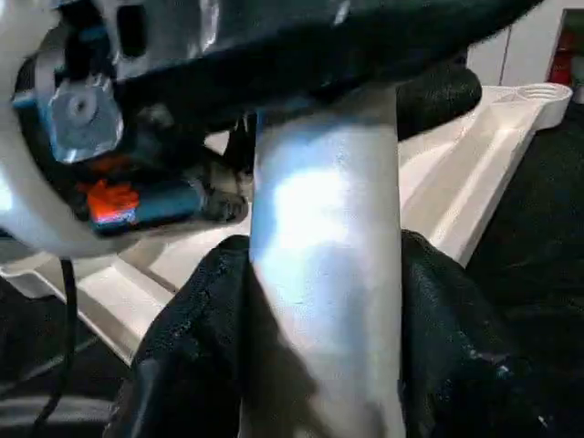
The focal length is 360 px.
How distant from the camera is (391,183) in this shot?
92 millimetres

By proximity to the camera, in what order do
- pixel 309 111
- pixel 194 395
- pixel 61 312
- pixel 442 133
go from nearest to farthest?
1. pixel 194 395
2. pixel 309 111
3. pixel 61 312
4. pixel 442 133

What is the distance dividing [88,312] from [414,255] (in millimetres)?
256

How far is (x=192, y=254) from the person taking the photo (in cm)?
31.7

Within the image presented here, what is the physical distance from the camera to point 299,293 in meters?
0.09

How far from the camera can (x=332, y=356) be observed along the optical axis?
0.08 m

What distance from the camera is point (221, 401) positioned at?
0.233 ft

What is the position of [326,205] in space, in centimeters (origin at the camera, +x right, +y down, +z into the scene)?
(0.8, -0.4, 8.6)

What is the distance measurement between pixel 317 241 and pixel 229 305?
0.03 meters

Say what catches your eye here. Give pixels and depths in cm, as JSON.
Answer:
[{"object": "tube", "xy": [323, 275], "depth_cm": 8.4}]

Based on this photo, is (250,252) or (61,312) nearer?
(250,252)

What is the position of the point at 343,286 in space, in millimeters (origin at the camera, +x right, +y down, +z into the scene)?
(12, 15, 84)

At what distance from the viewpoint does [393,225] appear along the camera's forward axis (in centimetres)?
9.1

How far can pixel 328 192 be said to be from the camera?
8.7cm

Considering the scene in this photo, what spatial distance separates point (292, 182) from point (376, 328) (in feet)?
0.13

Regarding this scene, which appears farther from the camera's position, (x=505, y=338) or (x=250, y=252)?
(x=250, y=252)

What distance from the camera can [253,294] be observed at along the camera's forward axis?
0.09m

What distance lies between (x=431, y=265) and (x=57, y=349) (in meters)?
0.30
